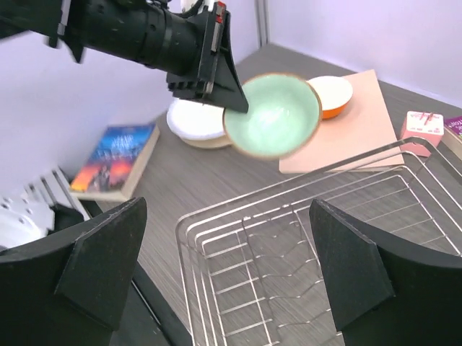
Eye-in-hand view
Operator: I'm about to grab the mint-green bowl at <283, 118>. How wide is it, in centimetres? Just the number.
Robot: 11.6
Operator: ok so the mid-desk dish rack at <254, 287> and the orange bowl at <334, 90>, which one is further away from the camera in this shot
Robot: orange bowl
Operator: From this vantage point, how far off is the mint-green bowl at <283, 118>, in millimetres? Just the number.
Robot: 366
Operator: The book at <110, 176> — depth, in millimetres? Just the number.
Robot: 620
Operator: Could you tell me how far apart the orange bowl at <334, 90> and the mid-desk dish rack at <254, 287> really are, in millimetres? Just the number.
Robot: 482
